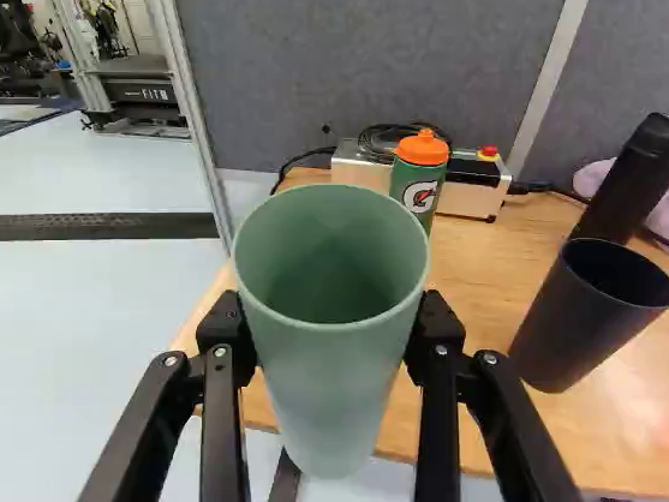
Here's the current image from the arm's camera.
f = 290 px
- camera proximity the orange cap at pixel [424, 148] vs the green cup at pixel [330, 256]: green cup
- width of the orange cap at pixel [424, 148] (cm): 6.6
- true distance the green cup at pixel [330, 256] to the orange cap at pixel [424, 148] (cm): 27.3
